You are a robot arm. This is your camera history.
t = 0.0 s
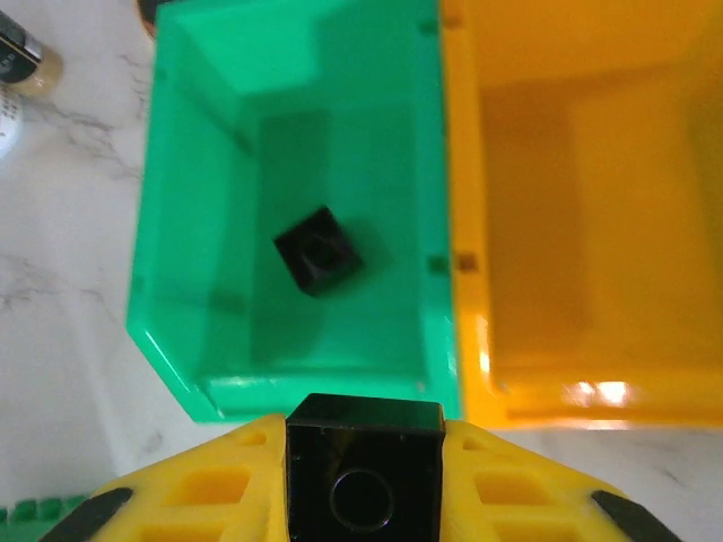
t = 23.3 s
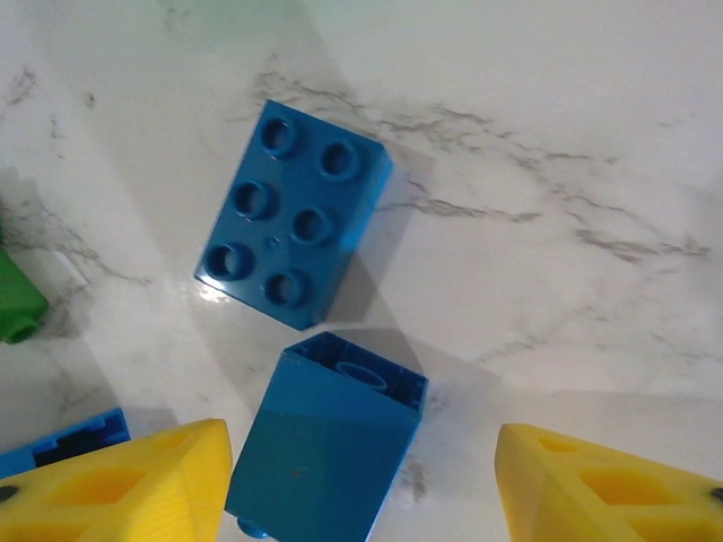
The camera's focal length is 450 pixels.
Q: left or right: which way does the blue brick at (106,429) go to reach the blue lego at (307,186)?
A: Right
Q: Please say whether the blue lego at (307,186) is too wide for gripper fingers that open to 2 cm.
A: Yes
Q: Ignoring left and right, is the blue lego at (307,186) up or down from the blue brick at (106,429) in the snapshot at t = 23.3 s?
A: Up
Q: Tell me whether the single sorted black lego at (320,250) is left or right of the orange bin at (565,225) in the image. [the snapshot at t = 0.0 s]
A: Left
